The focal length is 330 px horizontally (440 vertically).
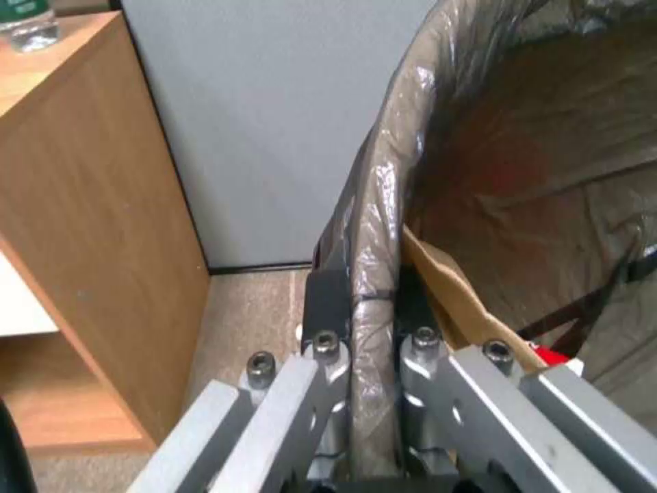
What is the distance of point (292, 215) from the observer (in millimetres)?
722

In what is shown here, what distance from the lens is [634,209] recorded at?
207mm

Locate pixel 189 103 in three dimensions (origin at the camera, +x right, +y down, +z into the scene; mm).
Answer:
(-239, -188, 582)

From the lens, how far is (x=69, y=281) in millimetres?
381

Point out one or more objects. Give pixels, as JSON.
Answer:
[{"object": "tan paper bag", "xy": [452, 295]}]

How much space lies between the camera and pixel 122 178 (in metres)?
0.477

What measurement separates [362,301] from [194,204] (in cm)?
67.0

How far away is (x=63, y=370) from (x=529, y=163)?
0.784 meters

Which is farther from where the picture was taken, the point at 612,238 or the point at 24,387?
the point at 24,387

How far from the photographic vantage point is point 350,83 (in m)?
0.558

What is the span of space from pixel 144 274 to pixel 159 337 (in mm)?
91

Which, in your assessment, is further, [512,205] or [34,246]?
[34,246]

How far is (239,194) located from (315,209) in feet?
0.519

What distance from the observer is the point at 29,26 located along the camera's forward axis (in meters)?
0.399

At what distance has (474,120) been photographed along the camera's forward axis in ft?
0.585

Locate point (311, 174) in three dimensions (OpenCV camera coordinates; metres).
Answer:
(-0.029, -0.107, 0.661)

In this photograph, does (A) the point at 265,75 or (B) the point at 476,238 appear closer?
(B) the point at 476,238

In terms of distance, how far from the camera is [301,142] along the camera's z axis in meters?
0.622
